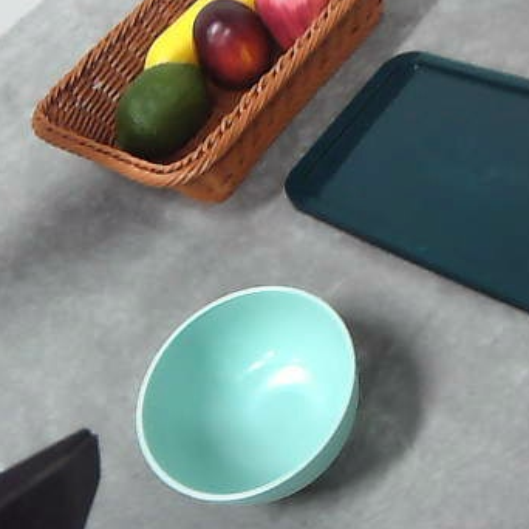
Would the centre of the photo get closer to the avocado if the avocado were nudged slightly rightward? yes
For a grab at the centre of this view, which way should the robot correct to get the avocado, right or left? left
